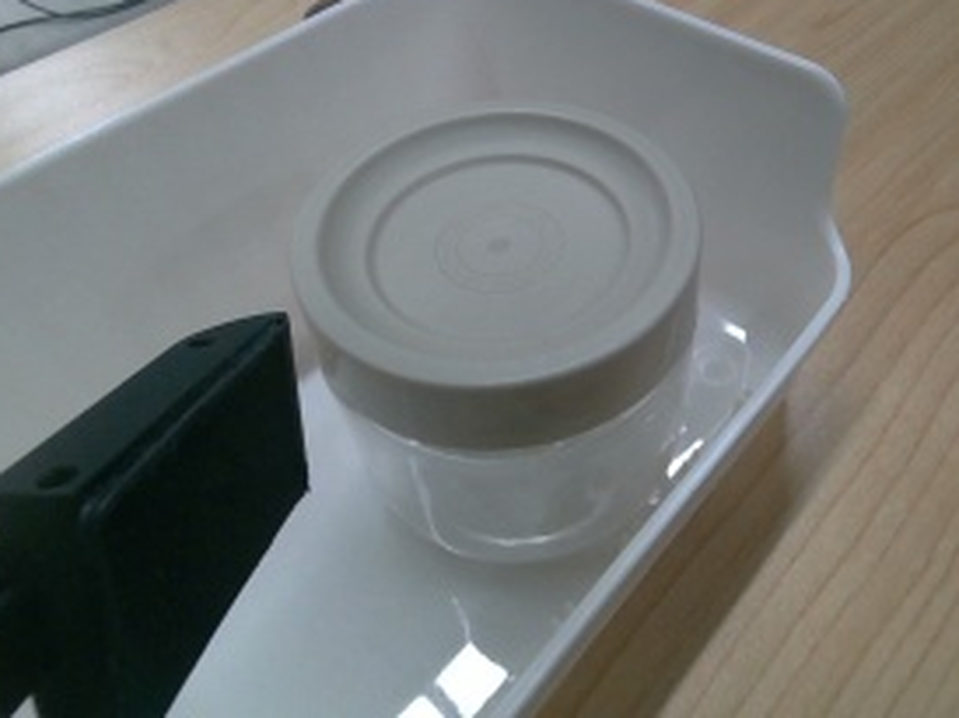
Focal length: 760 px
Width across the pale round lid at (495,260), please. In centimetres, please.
Around 7.3 centimeters.
